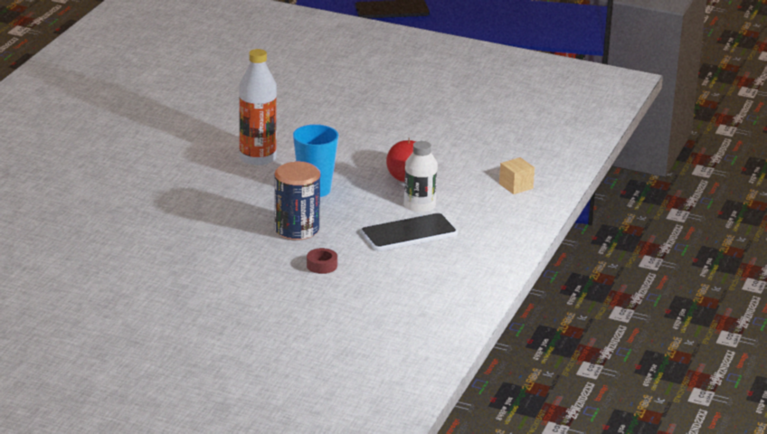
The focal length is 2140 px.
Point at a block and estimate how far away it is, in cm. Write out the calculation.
Position in the image: (516, 175)
Opposite edges: (499, 175), (534, 175)
Size in pixels = 534 - 499 = 35 px
Actual size ≈ 5.8 cm
Depth = focal length × actual size / size in pixels = 2140 × 5.8 / 35 = 354.6 cm
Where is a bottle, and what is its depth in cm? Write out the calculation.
Position in the image: (421, 178)
Opposite edges: (419, 212), (422, 141)
Size in pixels = √((422 - 419)² + (212 - 141)²) = 71 px
Actual size ≈ 12.1 cm
Depth = focal length × actual size / size in pixels = 2140 × 12.1 / 71 = 364.7 cm
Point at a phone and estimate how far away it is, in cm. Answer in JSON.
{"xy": [408, 231], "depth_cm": 350.2}
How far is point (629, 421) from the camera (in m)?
4.191
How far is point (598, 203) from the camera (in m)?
4.944
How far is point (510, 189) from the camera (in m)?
3.641
